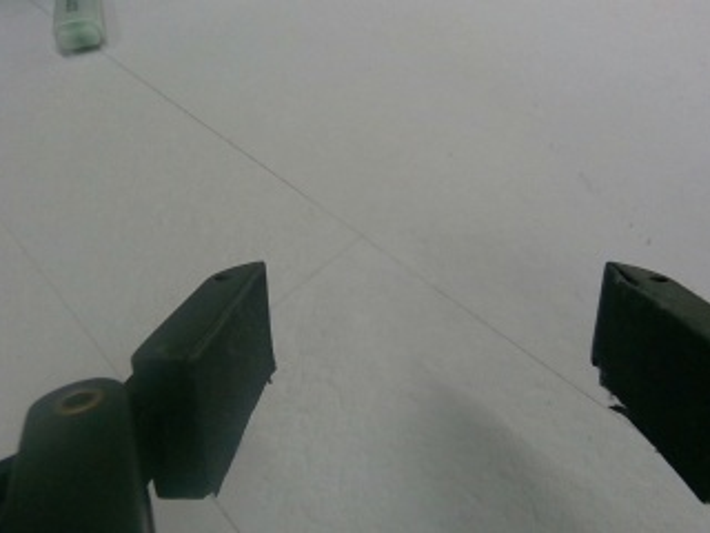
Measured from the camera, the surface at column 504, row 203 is nineteen centimetres away.
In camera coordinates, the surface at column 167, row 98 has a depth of twenty-five centimetres.
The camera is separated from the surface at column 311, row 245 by nineteen centimetres.
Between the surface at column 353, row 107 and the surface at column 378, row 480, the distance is seventeen centimetres.
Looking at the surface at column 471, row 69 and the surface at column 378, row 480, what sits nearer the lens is the surface at column 378, row 480.
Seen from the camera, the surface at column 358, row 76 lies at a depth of twenty-six centimetres.
